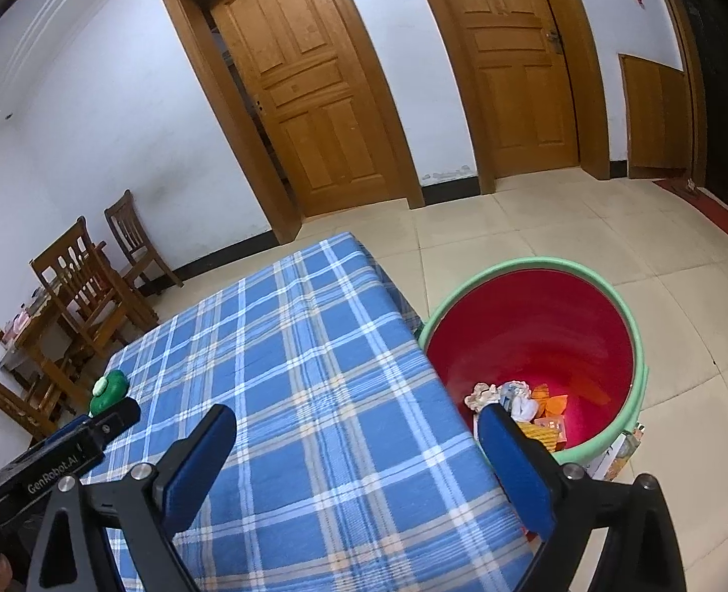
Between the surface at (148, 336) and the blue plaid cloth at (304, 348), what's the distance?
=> 0.392 m
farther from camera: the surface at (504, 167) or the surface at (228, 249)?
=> the surface at (228, 249)
